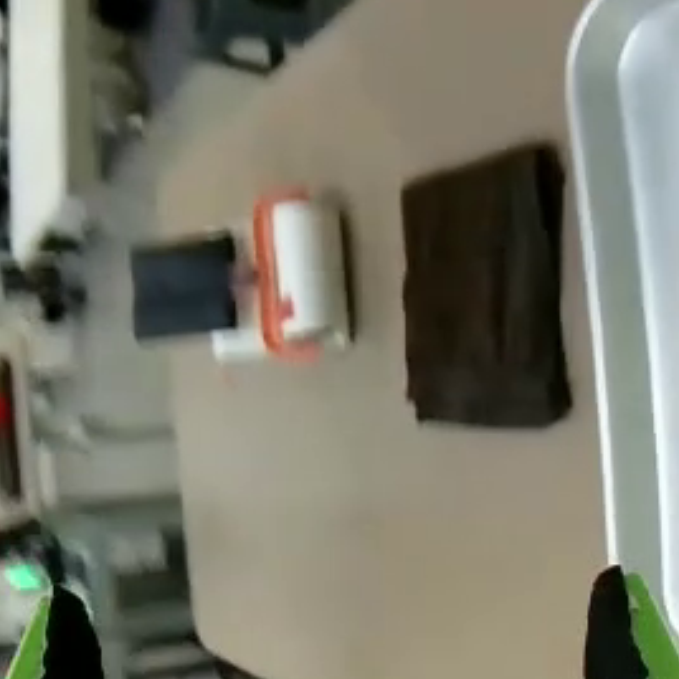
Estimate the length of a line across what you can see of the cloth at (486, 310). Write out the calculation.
Physical size: about 16.5 cm
Edge pixels: (481, 162), (490, 426)
Size in pixels = sqrt((490 - 481)^2 + (426 - 162)^2) = 264 px
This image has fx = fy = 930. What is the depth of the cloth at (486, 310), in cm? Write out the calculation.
Depth = focal length * physical size / size in pixels = 930 * 16.5 / 264 = 58.1 cm
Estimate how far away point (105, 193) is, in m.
4.439
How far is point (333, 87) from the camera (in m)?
0.755
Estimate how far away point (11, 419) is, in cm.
223.6
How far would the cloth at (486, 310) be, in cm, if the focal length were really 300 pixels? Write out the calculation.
Depth = focal length * physical size / size in pixels = 300 * 16.5 / 264 = 18.8 cm
